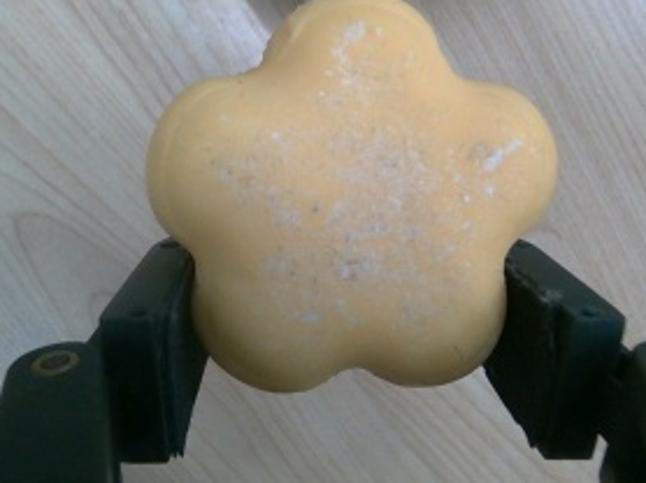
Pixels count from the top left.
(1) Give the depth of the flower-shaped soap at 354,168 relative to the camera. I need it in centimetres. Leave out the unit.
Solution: 6.9
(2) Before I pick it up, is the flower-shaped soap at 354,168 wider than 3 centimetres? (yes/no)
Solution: Yes.
